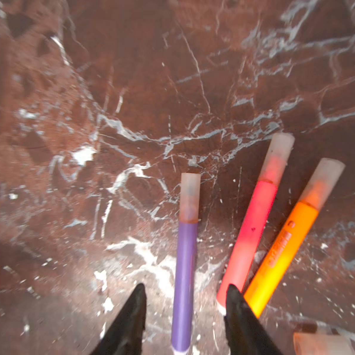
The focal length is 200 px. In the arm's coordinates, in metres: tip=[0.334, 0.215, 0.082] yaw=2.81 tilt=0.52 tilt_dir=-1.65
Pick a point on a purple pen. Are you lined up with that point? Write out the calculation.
Purple pen: pixel (184, 270)
Spot straight below the gripper: (192, 252)
Offset right in the picture ≈ -0.005 m
Offset up in the picture ≈ -0.013 m
Picture right, in the arm's axes = (cos(yaw), sin(yaw)) = (cos(2.81), sin(2.81)) = (-0.946, 0.326)
Picture up, in the arm's axes = (-sin(yaw), cos(yaw)) = (-0.326, -0.946)
Move = offset right × picture right + offset up × picture up = -0.005 × (-0.946, 0.326) + (-0.013) × (-0.326, -0.946) = (0.009, 0.011) m
Goal = tip + move = (0.334, 0.215) + (0.009, 0.011) = (0.343, 0.226) m
Distance to move = √(0.009² + 0.011²) = 0.014 m
Lined up (within 0.02 m)? 0.014 < 0.02, so yes
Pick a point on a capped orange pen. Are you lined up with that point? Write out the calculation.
Capped orange pen: pixel (284, 245)
Spot straight below the gripper: (192, 252)
Offset right in the picture ≈ 0.068 m
Offset up in the picture ≈ 0.006 m
Picture right, in the arm's axes = (cos(yaw), sin(yaw)) = (cos(2.81), sin(2.81)) = (-0.946, 0.326)
Picture up, in the arm's axes = (-sin(yaw), cos(yaw)) = (-0.326, -0.946)
Move = offset right × picture right + offset up × picture up = 0.068 × (-0.946, 0.326) + 0.006 × (-0.326, -0.946) = (-0.066, 0.016) m
Goal = tip + move = (0.334, 0.215) + (-0.066, 0.016) = (0.268, 0.231) m
Distance to move = √((-0.066)² + 0.016²) = 0.068 m
Lined up (within 0.02 m)? 0.068 ≥ 0.02, so no
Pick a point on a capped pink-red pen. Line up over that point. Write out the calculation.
Capped pink-red pen: pixel (250, 234)
Spot straight below the gripper: (192, 252)
Offset right in the picture ≈ 0.044 m
Offset up in the picture ≈ 0.014 m
Picture right, in the arm's axes = (cos(yaw), sin(yaw)) = (cos(2.81), sin(2.81)) = (-0.946, 0.326)
Picture up, in the arm's axes = (-sin(yaw), cos(yaw)) = (-0.326, -0.946)
Move = offset right × picture right + offset up × picture up = 0.044 × (-0.946, 0.326) + 0.014 × (-0.326, -0.946) = (-0.046, 0.001) m
Goal = tip + move = (0.334, 0.215) + (-0.046, 0.001) = (0.288, 0.216) m
Distance to move = √((-0.046)² + 0.001²) = 0.046 m
Lined up before the move (within 0.02 m)? 0.046 ≥ 0.02, so no
